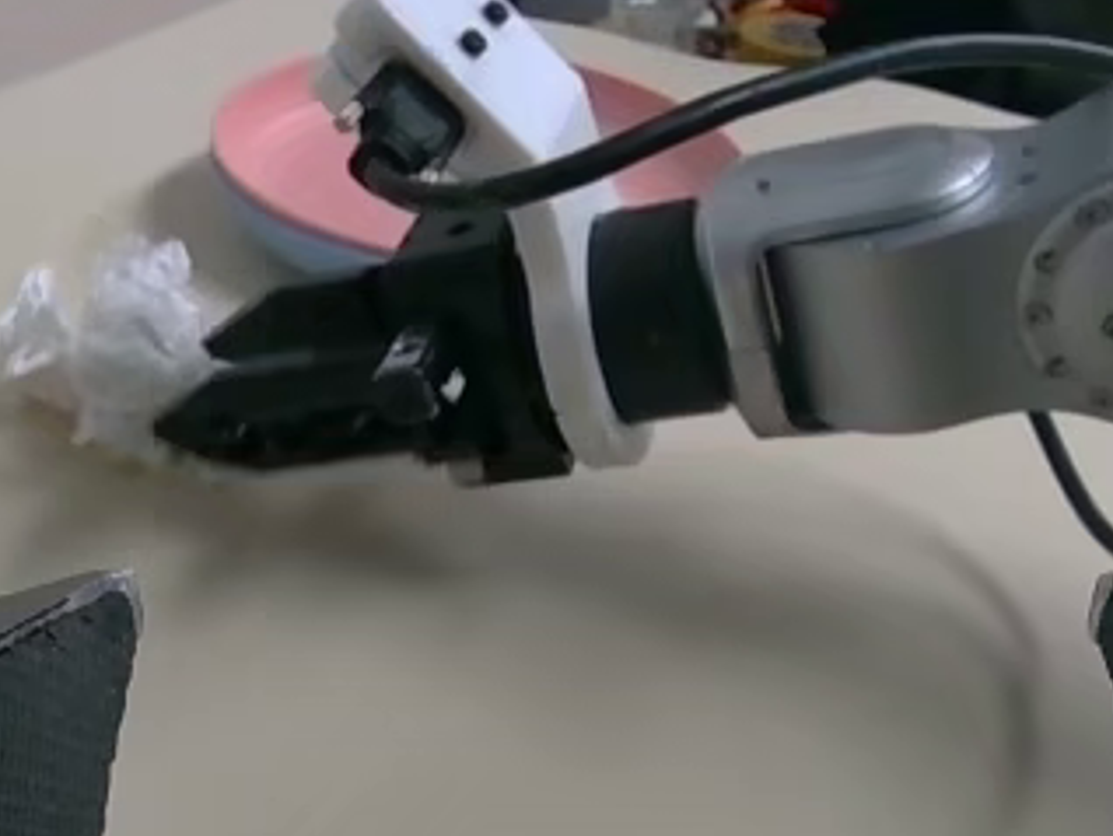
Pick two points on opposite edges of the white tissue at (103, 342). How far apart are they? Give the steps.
Real size ≈ 5.2 cm
Edge pixels: (74, 413), (146, 243)
Size in the image = √((146 - 74)² + (413 - 243)²) = 185 px
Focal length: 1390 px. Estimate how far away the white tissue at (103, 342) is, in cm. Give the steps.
Distance = focal length × real size / size in the image = 1390 × 5.2 / 185 = 39.1 cm
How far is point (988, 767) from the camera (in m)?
0.30
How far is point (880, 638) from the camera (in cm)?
33.1
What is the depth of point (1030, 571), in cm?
36.1
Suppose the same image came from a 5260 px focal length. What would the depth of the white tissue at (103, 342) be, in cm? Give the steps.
Distance = focal length × real size / size in the image = 5260 × 5.2 / 185 = 147.8 cm
